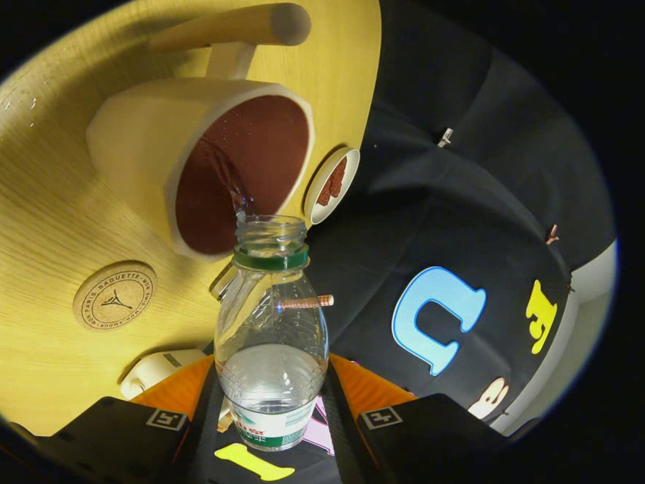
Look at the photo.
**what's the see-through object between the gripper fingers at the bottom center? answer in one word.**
bottle

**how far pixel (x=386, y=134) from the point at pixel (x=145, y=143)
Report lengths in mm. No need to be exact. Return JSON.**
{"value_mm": 961}

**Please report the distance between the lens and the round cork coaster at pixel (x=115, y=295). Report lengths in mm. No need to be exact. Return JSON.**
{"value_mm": 160}

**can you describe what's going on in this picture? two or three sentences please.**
a gripper with black and orange fingers is holding a clear plastic bottle and tipping it into a pale mug with a reddish-brown inside. the mug sits on a light wooden table along with a round coaster and a small dish with something red in it. off to the side there's a black cloth with colorful letter shapes on it.

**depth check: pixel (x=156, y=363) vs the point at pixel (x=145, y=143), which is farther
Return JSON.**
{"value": "pixel (x=156, y=363)"}

